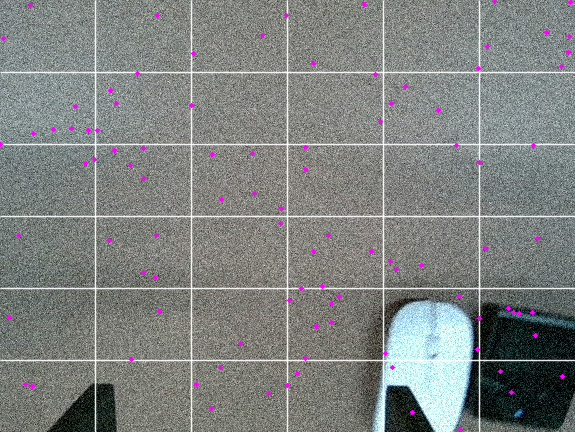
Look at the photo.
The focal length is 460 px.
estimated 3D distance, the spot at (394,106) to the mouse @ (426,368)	6.8 in
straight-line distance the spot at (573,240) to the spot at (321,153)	7.2 in
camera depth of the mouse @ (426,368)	12.0 in
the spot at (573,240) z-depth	12.4 in
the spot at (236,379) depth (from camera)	12.7 in
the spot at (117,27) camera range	11.2 in
